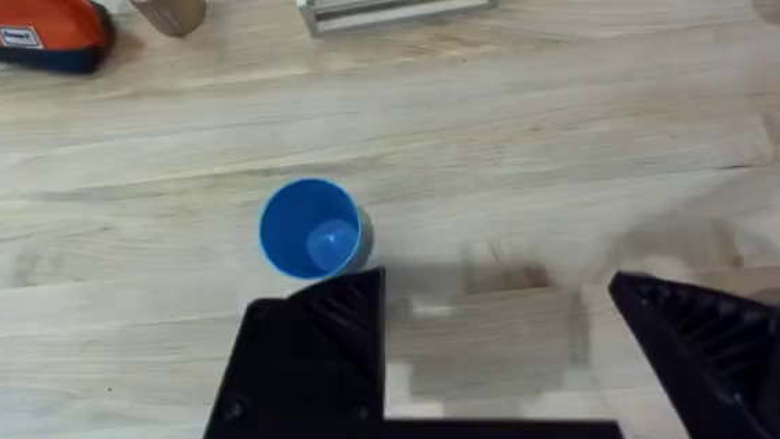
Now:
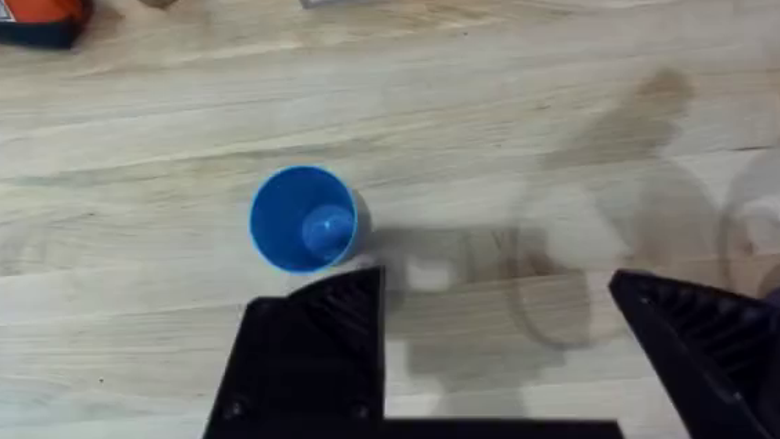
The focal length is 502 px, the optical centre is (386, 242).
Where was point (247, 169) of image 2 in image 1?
[257, 185]
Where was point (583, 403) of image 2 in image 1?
[580, 412]
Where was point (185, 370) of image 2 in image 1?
[192, 379]
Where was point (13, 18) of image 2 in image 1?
[41, 45]
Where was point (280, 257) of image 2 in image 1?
[287, 266]
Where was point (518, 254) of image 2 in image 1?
[515, 267]
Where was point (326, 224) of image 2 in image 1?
[331, 238]
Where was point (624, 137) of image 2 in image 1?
[615, 156]
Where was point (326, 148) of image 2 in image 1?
[331, 166]
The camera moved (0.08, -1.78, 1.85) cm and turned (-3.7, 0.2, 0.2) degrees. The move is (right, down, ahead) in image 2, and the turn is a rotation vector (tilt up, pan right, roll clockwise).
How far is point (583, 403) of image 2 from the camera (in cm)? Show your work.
Same point in image 1: (580, 412)
Lens distortion: small
Corrected for the turn = (580, 412) rotated by (3.7, -0.2, -0.2) degrees = (575, 376)
Shift in y = 376 - 403 = -27 px
Pixels from centre = 376 - 242 = 134 px
Depth = (focal length * move down - pixels from centre * move ahead) / shift = (502 * (-1.78) - 134 * 1.85) / (-27) = (-893.56 - 247.9) / (-27) = -1141.46 / (-27) = 42.3 cm
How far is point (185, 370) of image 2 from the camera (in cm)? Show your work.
Same point in image 1: (192, 379)
Lens distortion: small
Corrected for the turn = (192, 379) rotated by (3.7, -0.2, -0.2) degrees = (193, 346)
Shift in y = 346 - 370 = -24 px
Pixels from centre = 346 - 242 = 104 px
Depth = (focal length * move down - pixels from centre * move ahead) / shift = (502 * (-1.78) - 104 * 1.85) / (-24) = (-893.56 - 192.4) / (-24) = -1085.96 / (-24) = 45.2 cm
